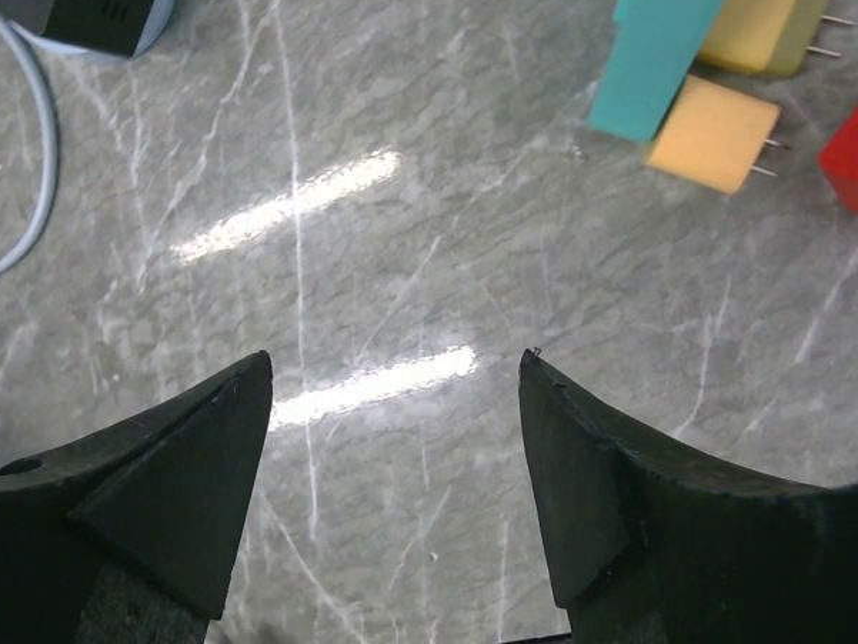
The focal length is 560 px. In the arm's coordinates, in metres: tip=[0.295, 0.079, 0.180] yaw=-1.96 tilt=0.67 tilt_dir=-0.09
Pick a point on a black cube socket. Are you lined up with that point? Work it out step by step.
Black cube socket: at (82, 2)
Where the gripper would land if it went straight down: (476, 261)
Gap right in the picture ≈ -0.168 m
Gap up in the picture ≈ 0.125 m
Picture right, in the arm's axes = (cos(yaw), sin(yaw)) = (cos(-1.96), sin(-1.96)) = (-0.379, -0.925)
Picture up, in the arm's axes = (-sin(yaw), cos(yaw)) = (0.925, -0.379)
Move = gap right × picture right + gap up × picture up = -0.168 × (-0.379, -0.925) + 0.125 × (0.925, -0.379) = (0.179, 0.108) m
Target = tip + move = (0.295, 0.079) + (0.179, 0.108) = (0.474, 0.187) m
Length of the move = √(0.179² + 0.108²) = 0.209 m
Lined up (within 0.02 m)? 0.209 ≥ 0.02, so no
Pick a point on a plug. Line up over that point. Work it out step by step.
Plug: at (717, 129)
Where the gripper would land if it went straight down: (476, 261)
Gap right in the picture ≈ 0.109 m
Gap up in the picture ≈ 0.067 m
Picture right, in the arm's axes = (cos(yaw), sin(yaw)) = (cos(-1.96), sin(-1.96)) = (-0.379, -0.925)
Picture up, in the arm's axes = (-sin(yaw), cos(yaw)) = (0.925, -0.379)
Move = gap right × picture right + gap up × picture up = 0.109 × (-0.379, -0.925) + 0.067 × (0.925, -0.379) = (0.021, -0.126) m
Target = tip + move = (0.295, 0.079) + (0.021, -0.126) = (0.316, -0.047) m
Length of the move = √(0.021² + (-0.126)²) = 0.128 m
Lined up already (within 0.02 m)? 0.128 ≥ 0.02, so no
